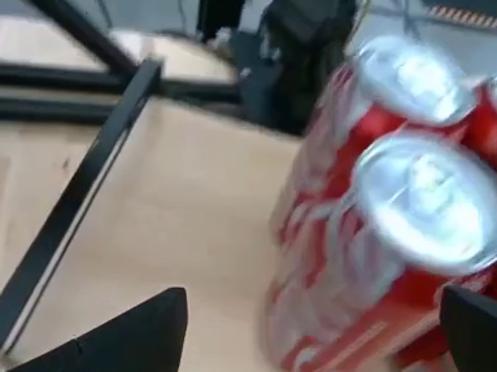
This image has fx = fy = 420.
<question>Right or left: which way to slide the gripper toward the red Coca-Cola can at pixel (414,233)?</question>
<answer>right</answer>
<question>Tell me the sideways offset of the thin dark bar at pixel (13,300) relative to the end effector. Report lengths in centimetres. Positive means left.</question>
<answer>11.9</answer>
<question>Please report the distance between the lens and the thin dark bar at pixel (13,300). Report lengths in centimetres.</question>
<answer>16.9</answer>
